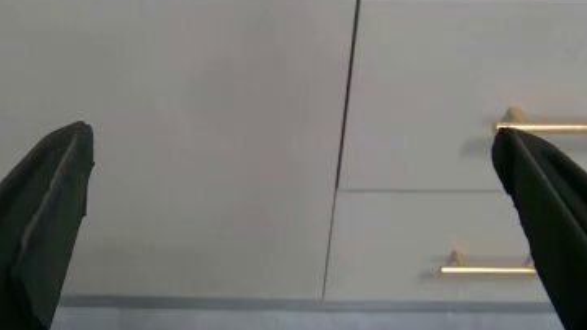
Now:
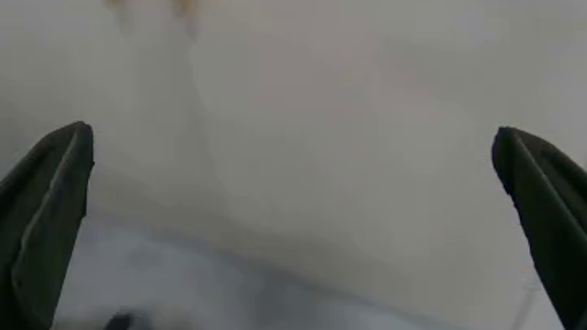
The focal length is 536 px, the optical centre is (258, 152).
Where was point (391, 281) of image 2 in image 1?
[199, 269]
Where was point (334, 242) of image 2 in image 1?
[130, 241]
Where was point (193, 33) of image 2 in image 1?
out of view
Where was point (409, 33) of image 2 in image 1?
out of view
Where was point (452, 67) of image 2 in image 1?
[198, 4]
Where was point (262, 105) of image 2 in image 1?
[9, 89]
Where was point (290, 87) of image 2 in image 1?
[36, 60]
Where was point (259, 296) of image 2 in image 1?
out of view
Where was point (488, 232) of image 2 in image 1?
[273, 183]
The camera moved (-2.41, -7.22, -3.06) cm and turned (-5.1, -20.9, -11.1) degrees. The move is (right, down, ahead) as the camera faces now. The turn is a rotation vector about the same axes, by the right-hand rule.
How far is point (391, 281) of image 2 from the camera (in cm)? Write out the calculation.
Match in image 1: (199, 269)
Lens distortion: small
With the camera's turn undone = (199, 269) rotated by (5.1, 20.9, 11.1) degrees = (379, 227)
Disparity in y = 227 - 281 = -54 px
Pixels from centre = 227 - 152 = 75 px
Depth = (focal length · move down - pixels from centre · move ahead) / disparity = (536 · (-7.22) - 75 · (-3.06)) / (-54) = (-3869.92 - (-229.5)) / (-54) = -3640.42 / (-54) = 67.4 cm
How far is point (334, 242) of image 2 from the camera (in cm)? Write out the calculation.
Match in image 1: (130, 241)
Lens distortion: small
With the camera's turn undone = (130, 241) rotated by (5.1, 20.9, 11.1) degrees = (318, 184)
Disparity in y = 184 - 242 = -58 px
Pixels from centre = 184 - 152 = 32 px
Depth = (focal length · move down - pixels from centre · move ahead) / disparity = (536 · (-7.22) - 32 · (-3.06)) / (-58) = (-3869.92 - (-97.92)) / (-58) = -3772 / (-58) = 65.0 cm
